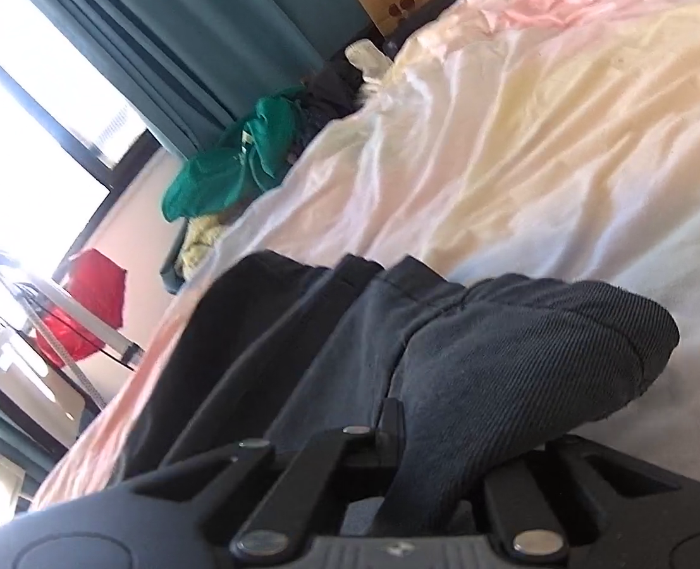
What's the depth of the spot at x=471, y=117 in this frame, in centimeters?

I'd estimate 43.3 cm.

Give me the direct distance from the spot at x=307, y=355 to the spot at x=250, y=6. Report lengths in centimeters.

roughly 156.6 cm

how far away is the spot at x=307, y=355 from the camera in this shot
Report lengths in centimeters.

I'd say 33.8 cm.

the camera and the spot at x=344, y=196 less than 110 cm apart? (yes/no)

Yes

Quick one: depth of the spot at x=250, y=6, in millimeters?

Roughly 1454 mm.

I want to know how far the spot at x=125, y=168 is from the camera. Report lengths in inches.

Maybe 64.8 in.

